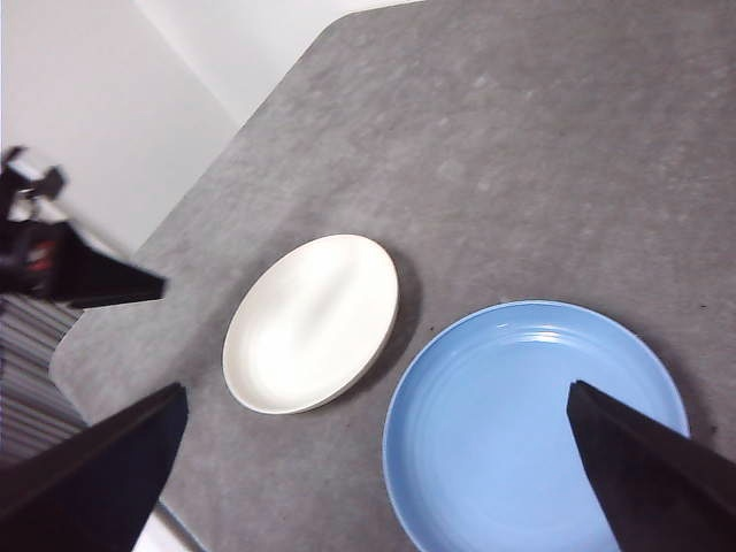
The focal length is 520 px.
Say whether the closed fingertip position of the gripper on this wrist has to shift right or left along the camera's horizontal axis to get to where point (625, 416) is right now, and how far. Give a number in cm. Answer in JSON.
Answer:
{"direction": "right", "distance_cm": 4.7}

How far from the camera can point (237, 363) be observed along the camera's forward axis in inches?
20.34

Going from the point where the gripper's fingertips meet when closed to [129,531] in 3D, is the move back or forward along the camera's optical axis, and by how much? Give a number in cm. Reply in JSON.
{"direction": "back", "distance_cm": 2.3}

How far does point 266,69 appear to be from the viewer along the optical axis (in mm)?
1185

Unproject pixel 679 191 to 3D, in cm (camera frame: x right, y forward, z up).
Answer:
(24.2, 41.8, 6.7)

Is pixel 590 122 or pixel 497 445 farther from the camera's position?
pixel 590 122

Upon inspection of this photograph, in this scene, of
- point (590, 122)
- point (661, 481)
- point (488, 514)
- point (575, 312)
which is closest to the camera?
point (661, 481)

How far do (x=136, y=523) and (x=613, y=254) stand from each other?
39.4 cm

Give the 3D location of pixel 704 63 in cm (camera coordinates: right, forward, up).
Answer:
(30.4, 48.2, 19.6)

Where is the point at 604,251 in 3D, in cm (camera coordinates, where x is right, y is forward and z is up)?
(18.3, 41.9, 1.9)

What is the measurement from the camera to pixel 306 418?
0.464 m

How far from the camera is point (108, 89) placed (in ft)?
3.914

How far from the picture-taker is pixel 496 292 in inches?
17.50

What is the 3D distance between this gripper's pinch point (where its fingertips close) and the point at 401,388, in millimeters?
285

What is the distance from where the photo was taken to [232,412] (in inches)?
20.19

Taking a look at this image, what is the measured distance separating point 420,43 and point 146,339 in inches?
21.90

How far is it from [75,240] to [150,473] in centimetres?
32.0

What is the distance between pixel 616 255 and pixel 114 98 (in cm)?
119.5

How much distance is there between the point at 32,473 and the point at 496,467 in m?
0.323

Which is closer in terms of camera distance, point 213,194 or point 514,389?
point 514,389

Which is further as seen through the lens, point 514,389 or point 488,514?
point 514,389

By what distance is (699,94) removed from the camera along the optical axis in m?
0.463

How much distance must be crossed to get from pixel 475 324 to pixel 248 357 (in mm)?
242

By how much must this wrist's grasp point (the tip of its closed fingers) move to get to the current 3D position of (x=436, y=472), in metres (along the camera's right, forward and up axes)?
(0.041, 0.249, -0.112)

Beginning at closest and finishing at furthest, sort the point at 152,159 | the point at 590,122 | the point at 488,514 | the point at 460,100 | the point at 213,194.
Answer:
the point at 488,514 < the point at 590,122 < the point at 460,100 < the point at 213,194 < the point at 152,159

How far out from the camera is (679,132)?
17.76 inches

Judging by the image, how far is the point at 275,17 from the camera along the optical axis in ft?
3.433
